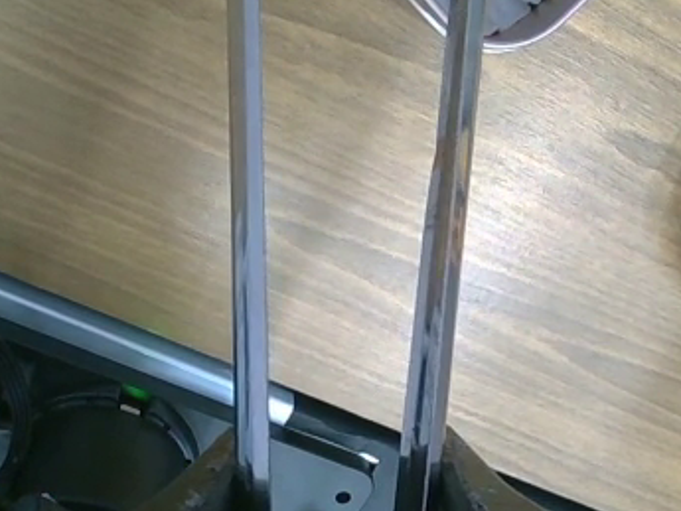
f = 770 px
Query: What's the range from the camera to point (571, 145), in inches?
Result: 10.3 inches
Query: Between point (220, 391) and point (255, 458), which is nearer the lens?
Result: Point (255, 458)
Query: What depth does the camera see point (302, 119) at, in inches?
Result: 9.8 inches
